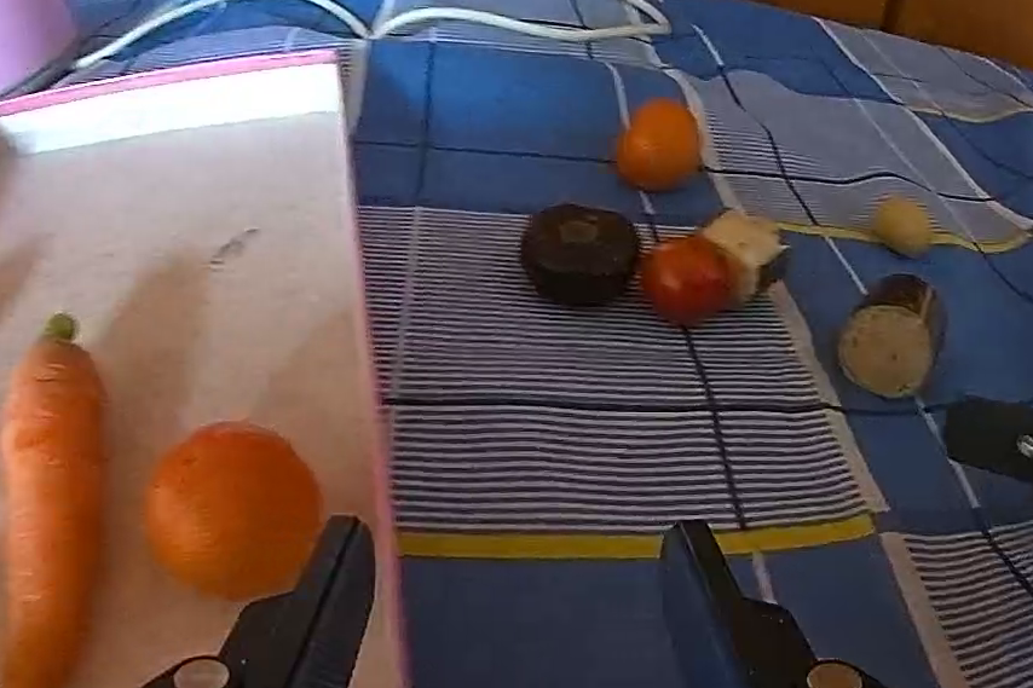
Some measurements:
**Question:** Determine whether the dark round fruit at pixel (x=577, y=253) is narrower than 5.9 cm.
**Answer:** yep

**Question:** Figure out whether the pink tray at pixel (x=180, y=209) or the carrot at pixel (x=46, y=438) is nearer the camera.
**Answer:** the carrot

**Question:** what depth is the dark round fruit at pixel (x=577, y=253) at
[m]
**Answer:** 0.238 m

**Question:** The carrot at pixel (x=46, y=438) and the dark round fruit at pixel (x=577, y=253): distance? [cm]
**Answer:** 16.6 cm

